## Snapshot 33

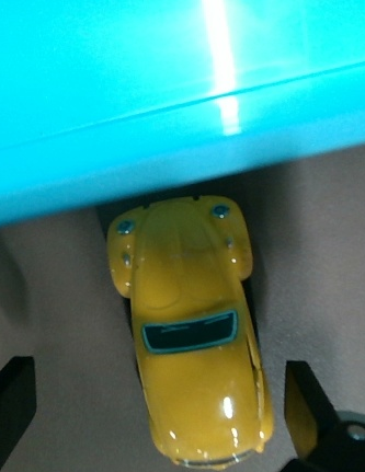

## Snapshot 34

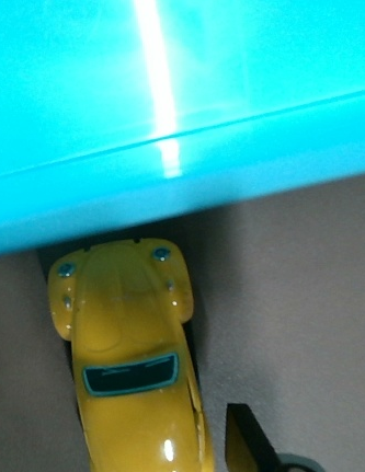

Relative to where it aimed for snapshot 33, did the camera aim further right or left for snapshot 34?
right

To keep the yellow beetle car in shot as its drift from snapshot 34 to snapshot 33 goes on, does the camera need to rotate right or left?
right

